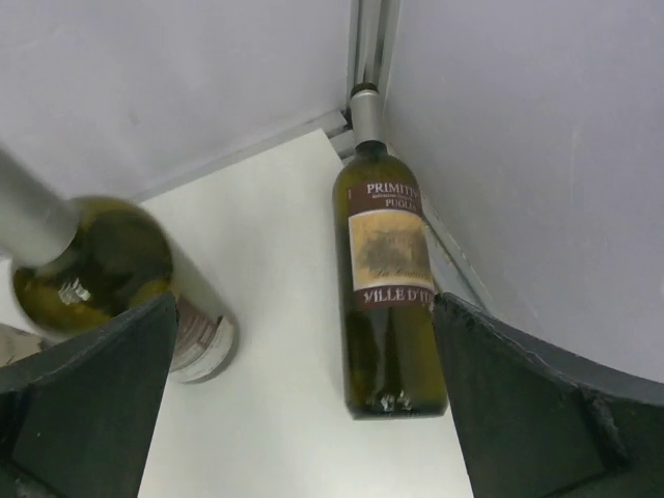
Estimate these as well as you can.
### Can you tell me whether the bottle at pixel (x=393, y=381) is more than 72 mm from the gripper's fingertips in a straight line? Format: JSON
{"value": true}

### Right or left — which way should the gripper go to line up with the label? Format: JSON
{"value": "right"}

### Toward the label, does the bottle need to move up or down in the image? Format: JSON
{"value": "up"}

